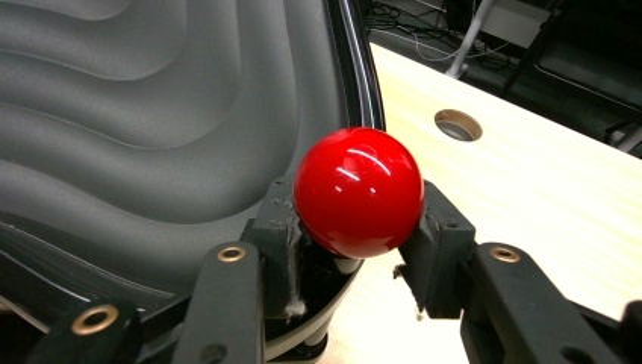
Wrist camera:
Prompt: Would you say the red ball at pixel (358, 190) sits under 14 centimetres away from the camera?
Response: yes

Prompt: What's the range from the camera to the point at (594, 125)?
Response: approximately 148.5 centimetres

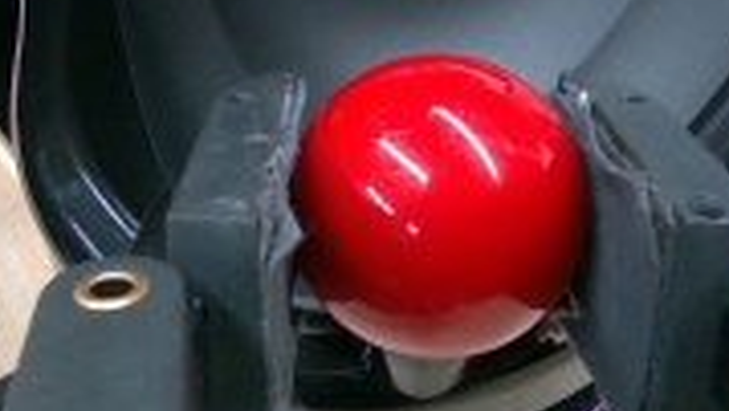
Prompt: Would you say the red ball at pixel (437, 201) sits under 10 centimetres away from the camera?
Response: yes

Prompt: What's the range from the camera to the point at (678, 201)?
Response: approximately 7.6 centimetres

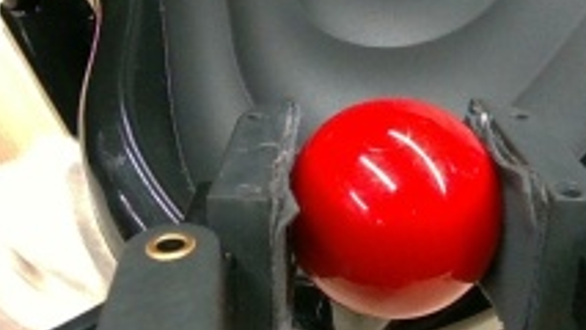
Prompt: Would you say the point at (452, 191) sits under 6 centimetres away from the camera?
Response: no

Prompt: What's the range from the camera to the glossy red ball knob at pixel (394, 204)?
Response: approximately 8.1 centimetres

